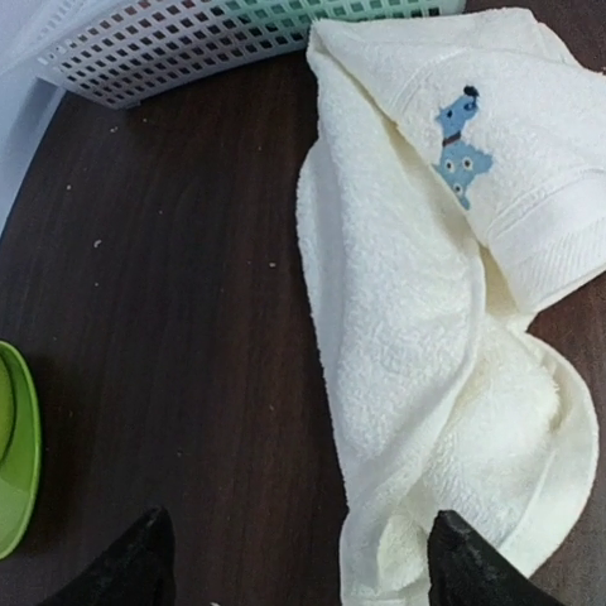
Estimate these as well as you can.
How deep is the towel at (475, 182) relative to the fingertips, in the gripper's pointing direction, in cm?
8 cm
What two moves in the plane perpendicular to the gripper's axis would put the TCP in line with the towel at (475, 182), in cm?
6 cm to the right, 7 cm up
